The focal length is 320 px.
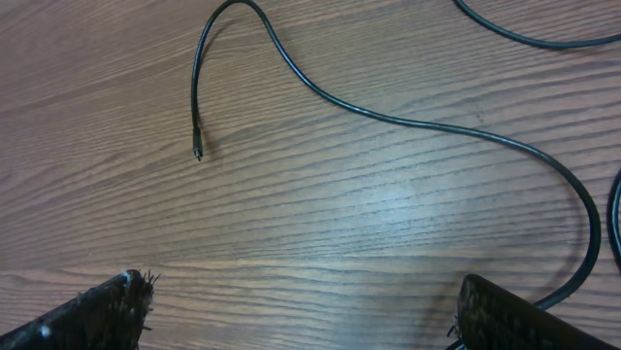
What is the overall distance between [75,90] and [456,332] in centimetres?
47.9

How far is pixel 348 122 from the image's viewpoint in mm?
266

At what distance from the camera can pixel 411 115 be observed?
250mm

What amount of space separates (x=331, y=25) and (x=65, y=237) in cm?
36.4

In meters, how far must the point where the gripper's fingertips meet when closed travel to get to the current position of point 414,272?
0.160

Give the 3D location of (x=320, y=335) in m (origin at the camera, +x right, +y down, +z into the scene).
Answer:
(0.010, 0.126, 0.243)

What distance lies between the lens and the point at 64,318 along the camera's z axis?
0.208ft

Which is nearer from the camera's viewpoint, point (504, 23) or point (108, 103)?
point (504, 23)

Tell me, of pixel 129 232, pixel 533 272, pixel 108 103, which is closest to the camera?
pixel 533 272

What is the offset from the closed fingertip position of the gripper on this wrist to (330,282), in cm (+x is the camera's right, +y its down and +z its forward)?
(1.8, 5.1, 15.3)

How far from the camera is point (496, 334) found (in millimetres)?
79

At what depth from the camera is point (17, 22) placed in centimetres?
45.6

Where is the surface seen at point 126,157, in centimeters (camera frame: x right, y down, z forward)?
(-19.7, -1.8, 34.1)

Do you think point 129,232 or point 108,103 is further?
point 108,103

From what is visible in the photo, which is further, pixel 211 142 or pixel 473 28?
pixel 211 142

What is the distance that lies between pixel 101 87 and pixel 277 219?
0.282 metres

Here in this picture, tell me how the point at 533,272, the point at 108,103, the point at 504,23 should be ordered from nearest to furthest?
the point at 533,272 → the point at 504,23 → the point at 108,103

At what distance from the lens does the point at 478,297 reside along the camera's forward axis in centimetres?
8.6

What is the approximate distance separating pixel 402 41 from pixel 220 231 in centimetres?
23.0

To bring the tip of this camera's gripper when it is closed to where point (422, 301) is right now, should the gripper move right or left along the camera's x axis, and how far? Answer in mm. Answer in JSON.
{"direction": "right", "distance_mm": 83}

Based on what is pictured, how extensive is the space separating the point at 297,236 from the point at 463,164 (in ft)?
0.461

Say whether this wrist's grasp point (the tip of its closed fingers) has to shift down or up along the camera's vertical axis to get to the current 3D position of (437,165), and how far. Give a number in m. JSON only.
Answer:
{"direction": "up", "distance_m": 0.041}

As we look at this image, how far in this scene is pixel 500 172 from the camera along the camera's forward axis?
223 mm

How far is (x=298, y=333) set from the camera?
0.815ft

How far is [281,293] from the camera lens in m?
0.258

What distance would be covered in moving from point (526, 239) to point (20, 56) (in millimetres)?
632

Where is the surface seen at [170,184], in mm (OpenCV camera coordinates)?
(-138, 11, 315)
